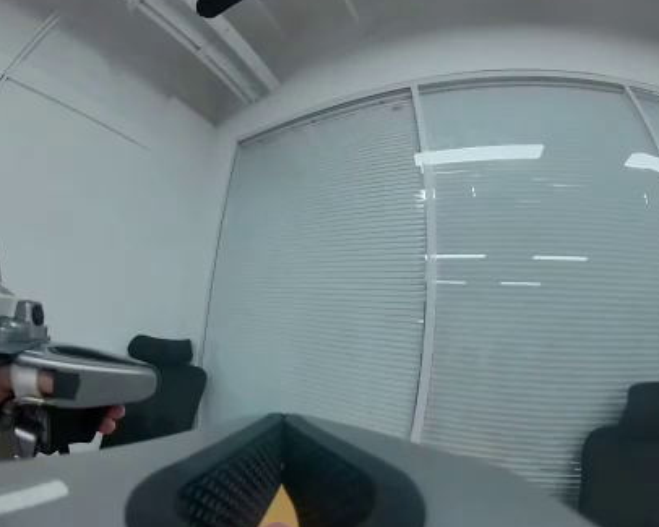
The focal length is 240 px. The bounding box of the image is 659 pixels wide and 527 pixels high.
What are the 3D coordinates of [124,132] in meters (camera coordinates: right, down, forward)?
(-1.106, -0.799, 1.033)

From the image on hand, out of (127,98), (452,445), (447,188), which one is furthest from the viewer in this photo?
(127,98)

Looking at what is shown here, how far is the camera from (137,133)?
1.101 m

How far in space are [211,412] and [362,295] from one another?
98.8cm

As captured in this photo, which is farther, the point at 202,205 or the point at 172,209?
the point at 202,205

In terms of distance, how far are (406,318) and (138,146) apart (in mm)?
1634

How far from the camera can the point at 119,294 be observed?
96.9cm

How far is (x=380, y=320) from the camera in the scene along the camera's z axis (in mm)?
887

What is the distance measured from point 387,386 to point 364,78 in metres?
1.489

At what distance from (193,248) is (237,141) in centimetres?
74.5

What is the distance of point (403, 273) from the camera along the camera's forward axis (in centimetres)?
90.5

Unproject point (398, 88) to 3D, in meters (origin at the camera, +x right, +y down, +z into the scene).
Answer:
(0.357, -0.854, 1.104)

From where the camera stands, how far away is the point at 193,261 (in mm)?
1338

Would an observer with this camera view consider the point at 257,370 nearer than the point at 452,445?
No

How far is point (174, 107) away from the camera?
52.18 inches

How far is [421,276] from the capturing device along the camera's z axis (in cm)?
87.8

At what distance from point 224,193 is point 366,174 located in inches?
33.02

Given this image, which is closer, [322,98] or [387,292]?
[387,292]

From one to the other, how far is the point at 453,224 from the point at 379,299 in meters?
0.386

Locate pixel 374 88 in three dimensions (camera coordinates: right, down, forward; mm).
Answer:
(251, -894, 1161)

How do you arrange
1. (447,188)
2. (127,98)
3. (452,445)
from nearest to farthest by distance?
(452,445)
(447,188)
(127,98)

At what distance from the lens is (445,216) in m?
0.900

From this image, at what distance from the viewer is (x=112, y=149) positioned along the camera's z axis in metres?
0.979
